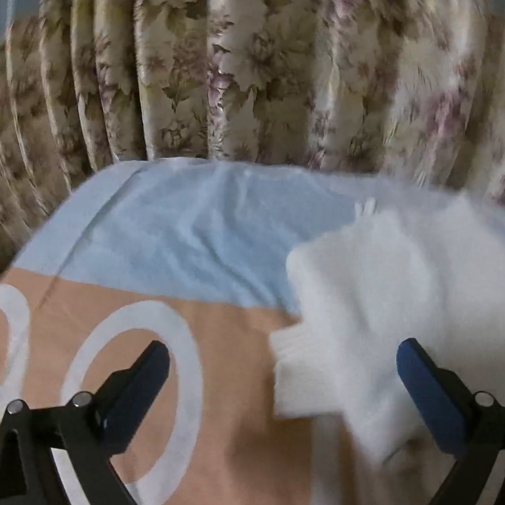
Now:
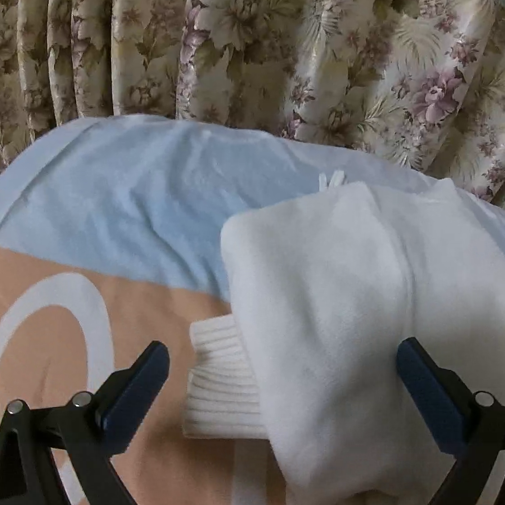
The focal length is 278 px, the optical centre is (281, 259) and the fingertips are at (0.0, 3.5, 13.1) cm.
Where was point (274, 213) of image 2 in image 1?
[326, 242]
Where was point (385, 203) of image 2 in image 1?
[414, 225]
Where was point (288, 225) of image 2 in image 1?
[339, 251]
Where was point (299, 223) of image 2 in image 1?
[346, 248]
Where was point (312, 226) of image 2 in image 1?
[356, 250]
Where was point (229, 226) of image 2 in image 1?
[293, 256]
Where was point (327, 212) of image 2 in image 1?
[367, 238]
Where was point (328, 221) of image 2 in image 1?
[369, 245]
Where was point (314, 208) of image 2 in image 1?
[356, 235]
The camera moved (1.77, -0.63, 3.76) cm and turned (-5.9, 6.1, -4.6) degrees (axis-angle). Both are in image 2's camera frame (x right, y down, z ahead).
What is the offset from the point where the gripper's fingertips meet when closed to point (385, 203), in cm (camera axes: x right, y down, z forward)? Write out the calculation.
Match in image 1: (414, 225)
Lens distortion: too large to triangulate
Depth by eye ≈ 17.5 cm
Right of the camera ≈ 7.0 cm
Down from the camera ≈ -3.8 cm
From the fingertips = (right, down, depth) − fingertips = (7.0, -3.8, 17.5) − (0.0, 3.5, 13.1) = (7.0, -7.3, 4.4) cm
Would the fingertips close on that exact spot? no
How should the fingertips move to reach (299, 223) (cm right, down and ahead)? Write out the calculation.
Match in image 1: (346, 248)
Lens distortion: too large to triangulate
Depth by eye ≈ 15.1 cm
Right of the camera = (x − centre x) × depth / focal length = (299 − 281) × 15.1 / 278 = 1.0 cm
Down from the camera = (y − centre y) × depth / focal length = (223 − 259) × 15.1 / 278 = -2.0 cm
From the fingertips = (right, down, depth) − fingertips = (1.0, -2.0, 15.1) − (0.0, 3.5, 13.1) = (1.0, -5.5, 2.0) cm
Would the fingertips close on that exact spot? no
